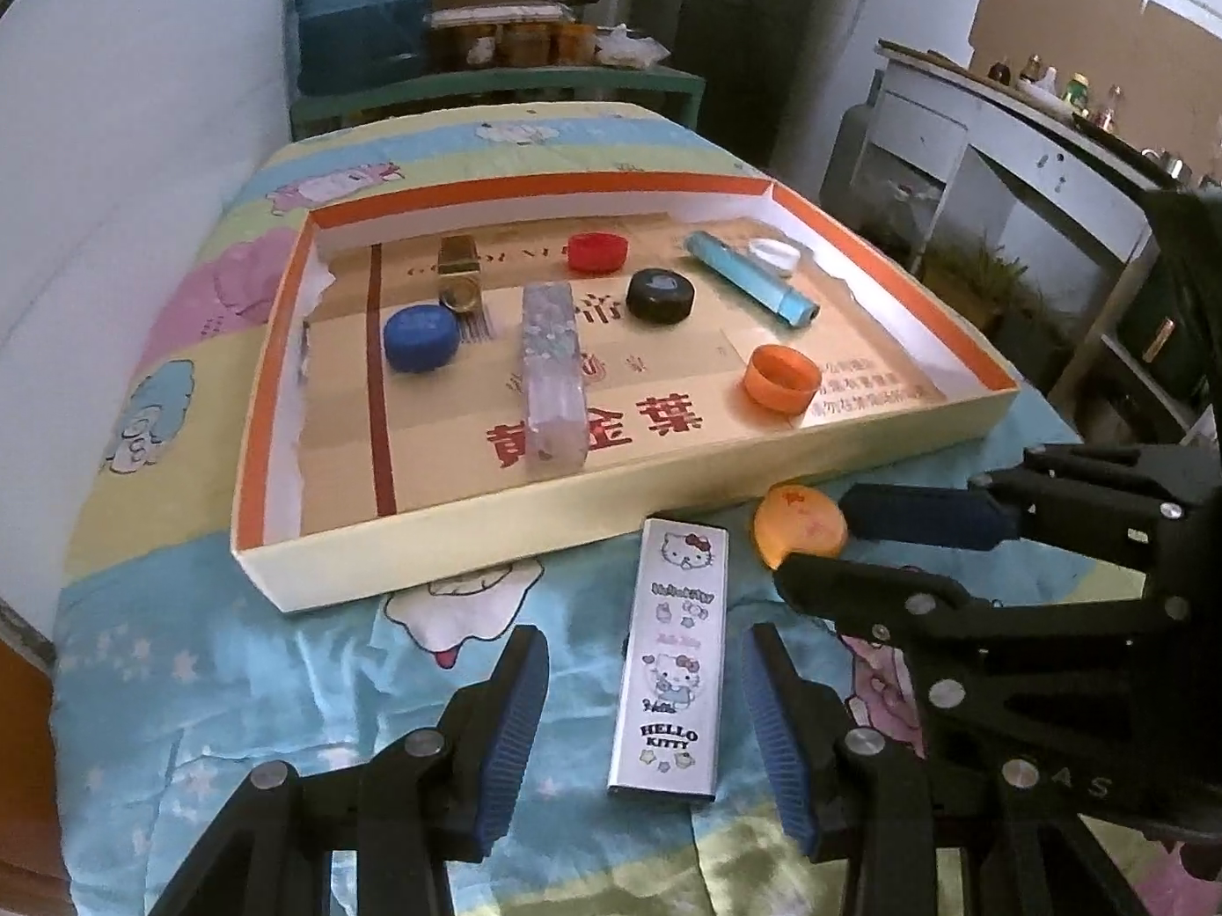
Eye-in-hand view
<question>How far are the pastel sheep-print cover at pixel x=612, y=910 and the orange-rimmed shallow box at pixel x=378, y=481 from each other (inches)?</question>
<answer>~6 inches.</answer>
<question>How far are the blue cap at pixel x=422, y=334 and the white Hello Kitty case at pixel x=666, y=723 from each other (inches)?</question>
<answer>~6 inches.</answer>
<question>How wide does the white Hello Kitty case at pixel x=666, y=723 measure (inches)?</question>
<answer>~1 inch.</answer>
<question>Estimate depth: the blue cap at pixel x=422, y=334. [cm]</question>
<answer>~18 centimeters.</answer>
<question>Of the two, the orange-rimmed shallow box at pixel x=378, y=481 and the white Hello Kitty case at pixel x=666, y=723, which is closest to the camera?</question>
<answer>The white Hello Kitty case.</answer>
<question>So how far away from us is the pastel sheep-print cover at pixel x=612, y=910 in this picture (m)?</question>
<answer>~0.10 meters.</answer>
